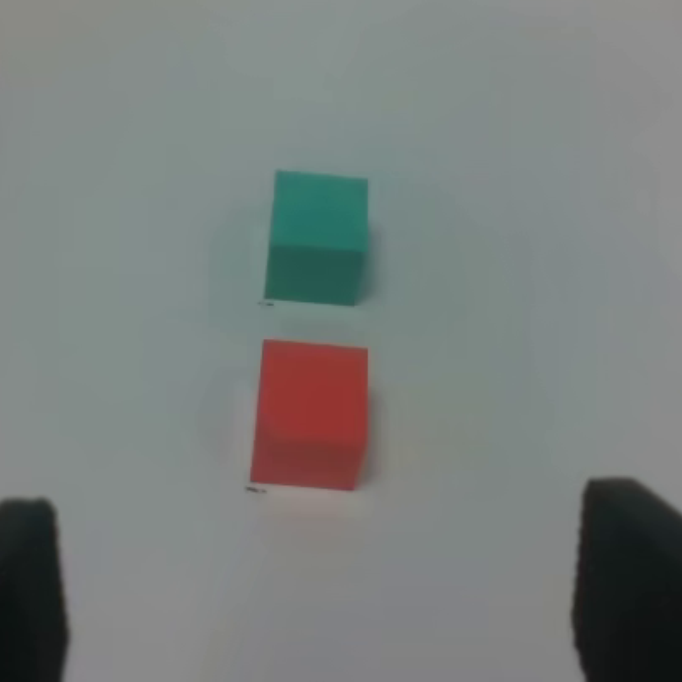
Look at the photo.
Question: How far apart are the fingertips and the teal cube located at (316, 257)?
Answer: From the end effector fingertips to the teal cube located at (316, 257) it is 301 mm.

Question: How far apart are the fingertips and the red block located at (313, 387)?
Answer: From the end effector fingertips to the red block located at (313, 387) it is 252 mm.

